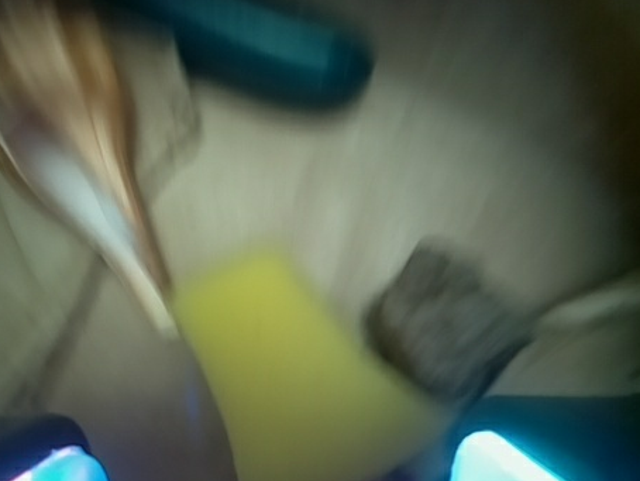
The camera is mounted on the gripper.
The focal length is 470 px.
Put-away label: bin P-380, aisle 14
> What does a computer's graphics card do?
It produces the images that a computer shows on its screen.
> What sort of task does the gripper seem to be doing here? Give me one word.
Manipulation
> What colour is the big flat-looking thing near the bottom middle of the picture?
It is yellow.
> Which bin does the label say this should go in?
The label says it should go in bin P-380.
> From the camera, how far is the spot at 23,374?
It's 10.0 cm away.
> In this image, is the yellow sponge at pixel 296,377 over 4.4 cm away from the camera? Reply YES or NO.
YES
> I'd like the distance from the camera to the spot at 319,185.
I'd say 12.4 cm.
> Measure how far the spot at 632,107 and the yellow sponge at pixel 296,377 are from each other.
Close to 10.4 cm.
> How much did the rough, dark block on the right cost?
Can't tell from the photo.
